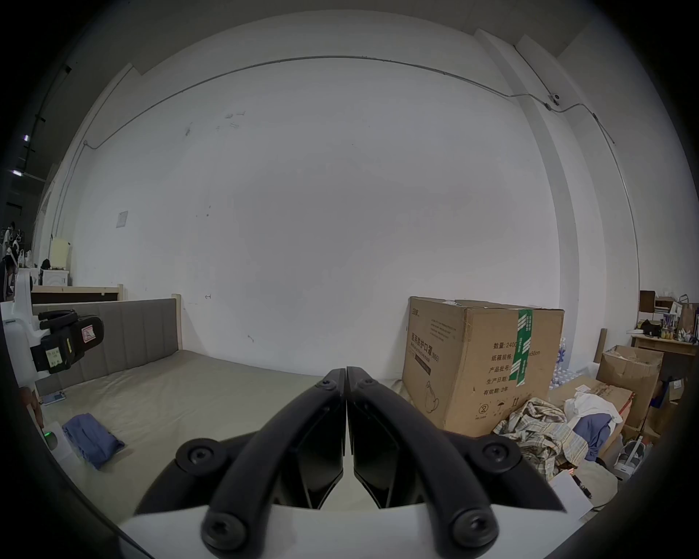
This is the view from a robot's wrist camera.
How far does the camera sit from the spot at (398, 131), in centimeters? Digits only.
117.3

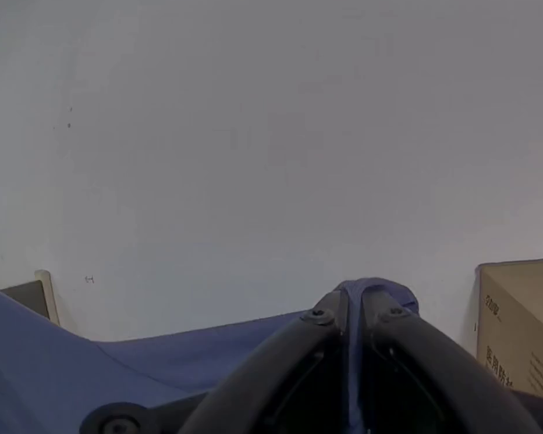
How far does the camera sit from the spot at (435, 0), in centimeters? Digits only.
67.3

